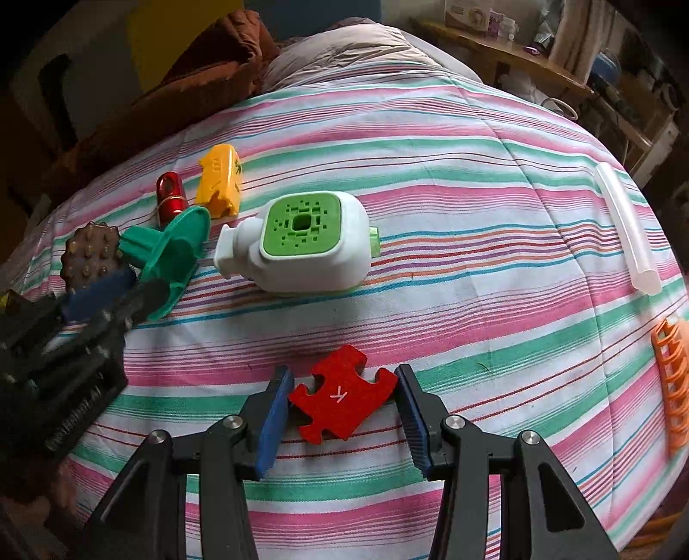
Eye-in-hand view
**Question:** What is the depth value of the spot at (x=230, y=287) (inches)? Leave out the unit.
**Answer:** 5.9

**Question:** Tell me which of the spot at (x=236, y=295) and the bedspread seen at (x=474, y=172) sits nearer to the lens.
**Answer:** spot at (x=236, y=295)

**Question:** Please give distance of the spot at (x=344, y=349) from the spot at (x=491, y=225). Answer in inches. Leave out the unit.
**Answer:** 5.1

**Question:** How far is the spot at (x=491, y=225) from me, looking through this camera (inches)? Leave out the unit.
**Answer:** 6.0

**Question:** How far from the camera would you say the spot at (x=163, y=218) is (inches)? Leave out the unit.
**Answer:** 6.1

